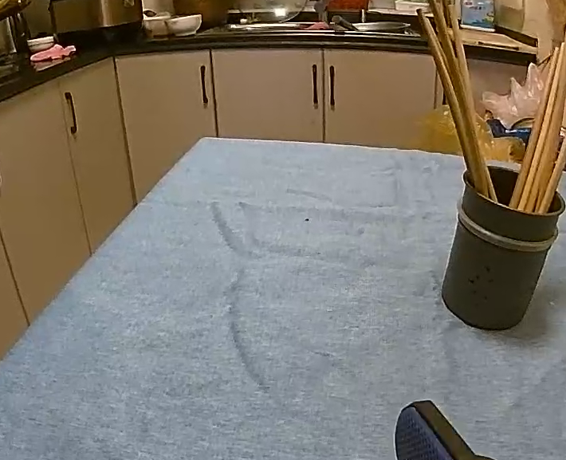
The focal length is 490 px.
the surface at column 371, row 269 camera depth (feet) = 1.4
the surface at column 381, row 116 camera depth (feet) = 5.1
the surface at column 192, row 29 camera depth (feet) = 5.2
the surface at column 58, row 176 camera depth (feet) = 4.3
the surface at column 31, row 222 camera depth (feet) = 3.9
